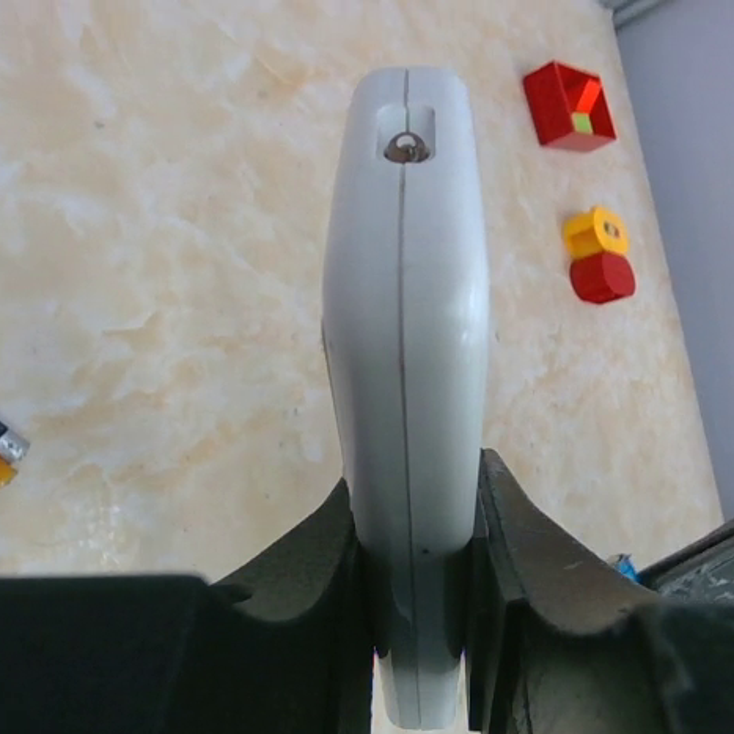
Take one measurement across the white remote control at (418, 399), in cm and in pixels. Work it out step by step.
Real size ≈ 1.7 cm
Endpoints: (333, 399), (484, 399)
Apparent size = 484 - 333 = 151 px
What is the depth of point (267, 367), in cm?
33.3
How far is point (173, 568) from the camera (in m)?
0.277
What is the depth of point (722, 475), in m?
0.811
